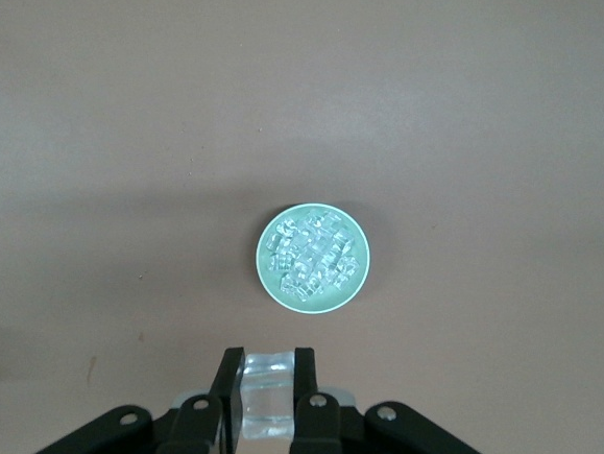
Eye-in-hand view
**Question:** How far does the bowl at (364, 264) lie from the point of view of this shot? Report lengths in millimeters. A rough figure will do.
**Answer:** 488

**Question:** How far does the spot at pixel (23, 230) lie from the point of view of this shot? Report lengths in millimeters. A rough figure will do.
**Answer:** 521

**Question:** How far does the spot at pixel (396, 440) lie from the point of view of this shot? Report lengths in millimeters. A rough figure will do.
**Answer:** 99

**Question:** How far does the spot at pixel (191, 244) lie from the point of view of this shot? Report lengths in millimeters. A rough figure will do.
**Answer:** 527

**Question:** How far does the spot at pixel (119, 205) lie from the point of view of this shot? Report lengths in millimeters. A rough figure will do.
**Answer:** 516

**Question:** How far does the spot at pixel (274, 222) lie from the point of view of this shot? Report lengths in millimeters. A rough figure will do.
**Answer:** 477

